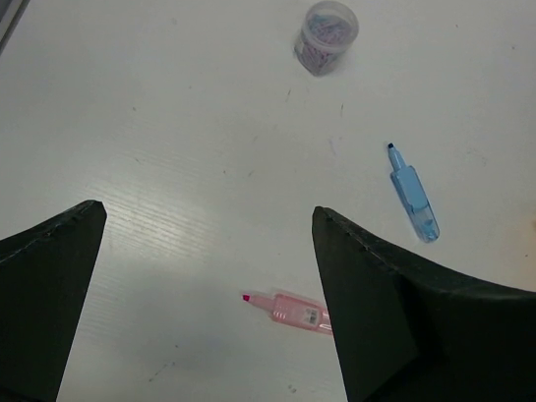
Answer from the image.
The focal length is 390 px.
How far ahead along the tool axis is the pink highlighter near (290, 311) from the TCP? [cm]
5.0 centimeters
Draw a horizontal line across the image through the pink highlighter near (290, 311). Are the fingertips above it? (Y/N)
Y
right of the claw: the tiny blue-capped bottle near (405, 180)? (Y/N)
Y
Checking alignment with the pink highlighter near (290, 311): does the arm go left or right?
right
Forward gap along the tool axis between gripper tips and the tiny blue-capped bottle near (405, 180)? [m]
0.178 meters
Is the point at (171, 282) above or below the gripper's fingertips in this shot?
below
